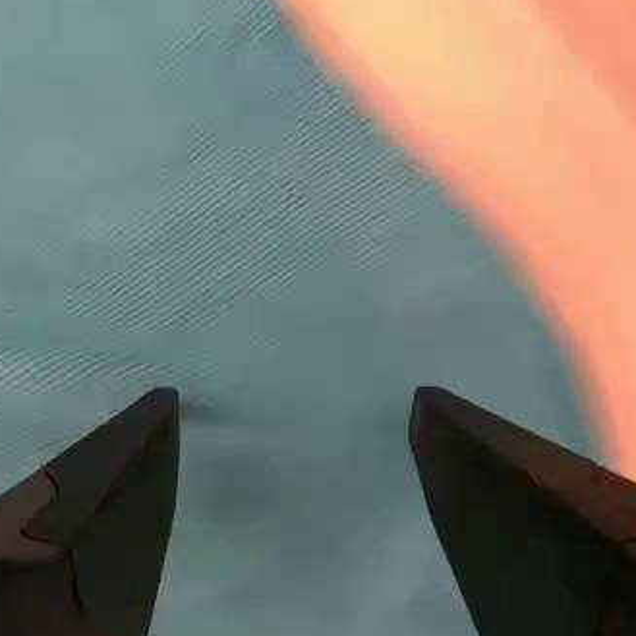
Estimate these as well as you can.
- how far is the hand from the teal cloth at (24, 196) at the finger tips
- Something like 0.076 metres.
